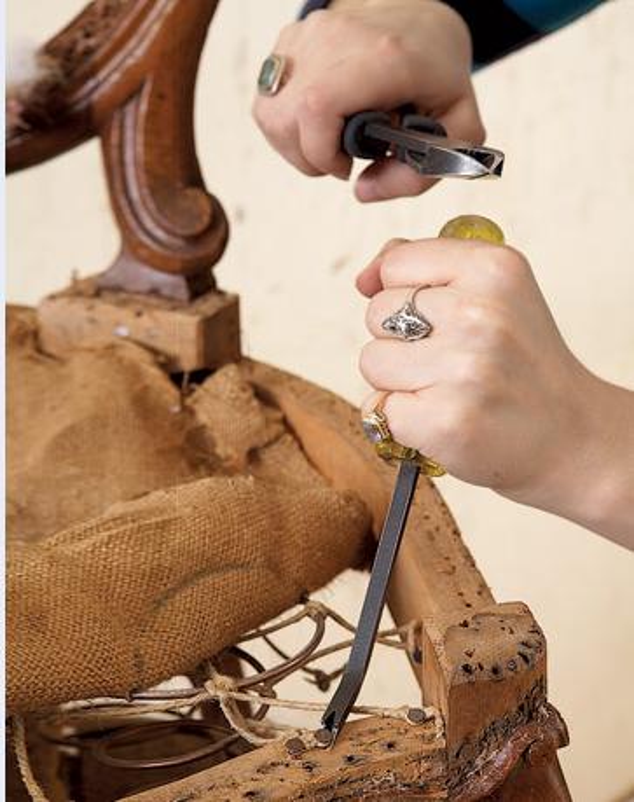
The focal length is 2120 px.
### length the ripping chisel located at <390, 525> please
23.9 centimeters

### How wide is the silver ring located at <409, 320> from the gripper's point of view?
1.7 centimeters

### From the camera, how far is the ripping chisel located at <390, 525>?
92.3 centimeters

